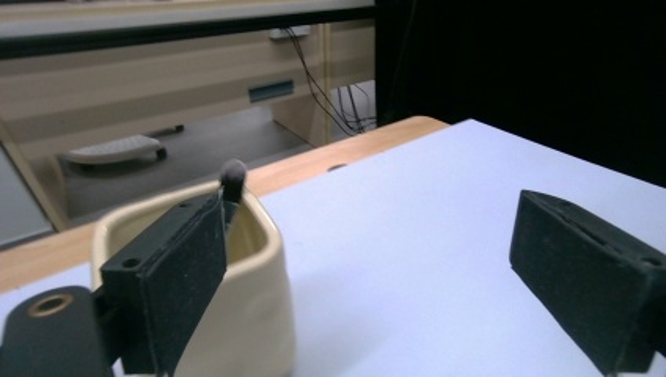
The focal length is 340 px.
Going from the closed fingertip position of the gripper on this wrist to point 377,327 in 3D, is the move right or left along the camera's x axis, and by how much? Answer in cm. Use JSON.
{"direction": "right", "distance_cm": 2.2}

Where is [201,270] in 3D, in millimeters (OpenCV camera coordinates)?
(-32, 20, 82)

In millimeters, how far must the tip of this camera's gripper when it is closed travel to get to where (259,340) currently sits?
109

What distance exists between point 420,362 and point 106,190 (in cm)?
172.7

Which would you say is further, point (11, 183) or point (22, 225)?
point (22, 225)

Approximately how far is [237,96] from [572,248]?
4.884 ft

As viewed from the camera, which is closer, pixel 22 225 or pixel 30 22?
pixel 30 22

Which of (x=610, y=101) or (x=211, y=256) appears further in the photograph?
(x=610, y=101)

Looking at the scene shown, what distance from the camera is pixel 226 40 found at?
1.289 m

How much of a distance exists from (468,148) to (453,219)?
6.76 inches

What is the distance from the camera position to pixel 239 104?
1456 millimetres

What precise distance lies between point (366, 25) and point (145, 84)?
3.323 ft

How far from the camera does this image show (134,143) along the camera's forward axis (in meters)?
1.681

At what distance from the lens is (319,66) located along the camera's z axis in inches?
62.71

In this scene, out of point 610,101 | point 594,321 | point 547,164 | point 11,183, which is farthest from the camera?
point 11,183

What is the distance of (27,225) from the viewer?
1.174m

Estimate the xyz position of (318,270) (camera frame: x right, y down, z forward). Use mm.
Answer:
(-13, 71, 291)

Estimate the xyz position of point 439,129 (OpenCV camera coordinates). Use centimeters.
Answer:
(18.0, -10.0, 58.2)

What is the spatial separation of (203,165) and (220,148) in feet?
0.655

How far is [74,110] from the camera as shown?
1.121m

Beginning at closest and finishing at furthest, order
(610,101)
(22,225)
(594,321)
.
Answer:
(594,321) < (610,101) < (22,225)

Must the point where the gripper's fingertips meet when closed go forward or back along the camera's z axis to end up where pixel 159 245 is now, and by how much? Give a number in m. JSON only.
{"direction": "back", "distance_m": 0.046}

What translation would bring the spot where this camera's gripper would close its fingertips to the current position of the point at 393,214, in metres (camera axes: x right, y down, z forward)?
(0.053, 0.020, 0.243)

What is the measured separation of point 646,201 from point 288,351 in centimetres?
40.8

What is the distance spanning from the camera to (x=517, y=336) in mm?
236

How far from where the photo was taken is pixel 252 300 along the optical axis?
0.526ft

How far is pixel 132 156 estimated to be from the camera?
1.662m
